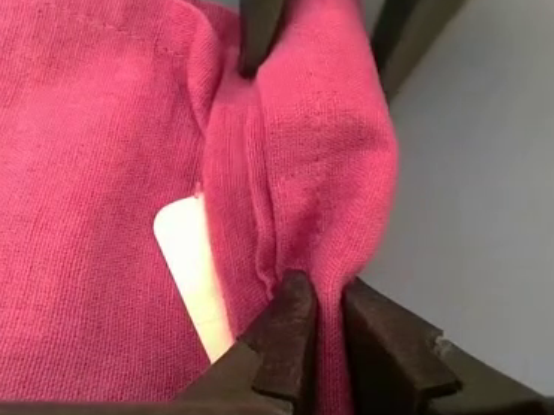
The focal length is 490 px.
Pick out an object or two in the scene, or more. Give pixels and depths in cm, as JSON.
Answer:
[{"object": "white tag", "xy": [193, 264], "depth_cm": 11.7}]

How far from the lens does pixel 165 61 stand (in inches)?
5.38

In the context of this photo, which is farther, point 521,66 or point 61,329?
point 521,66

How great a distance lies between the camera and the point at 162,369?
0.363 feet

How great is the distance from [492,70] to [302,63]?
0.068 metres

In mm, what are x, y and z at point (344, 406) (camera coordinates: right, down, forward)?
(13, 37, 89)

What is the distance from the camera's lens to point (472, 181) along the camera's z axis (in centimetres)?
12.9

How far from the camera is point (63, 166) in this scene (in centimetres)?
11.9

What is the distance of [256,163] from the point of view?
0.113m

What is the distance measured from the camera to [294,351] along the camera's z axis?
0.069 metres

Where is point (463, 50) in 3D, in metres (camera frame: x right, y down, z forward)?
(0.056, -0.048, 0.147)

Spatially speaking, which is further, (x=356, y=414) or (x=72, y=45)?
(x=72, y=45)

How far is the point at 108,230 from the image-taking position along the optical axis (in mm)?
117

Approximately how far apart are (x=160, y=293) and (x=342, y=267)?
46mm

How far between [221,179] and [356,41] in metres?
0.047

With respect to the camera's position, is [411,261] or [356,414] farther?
[411,261]

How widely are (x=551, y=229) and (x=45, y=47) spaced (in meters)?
0.145

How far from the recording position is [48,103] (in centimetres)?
12.6
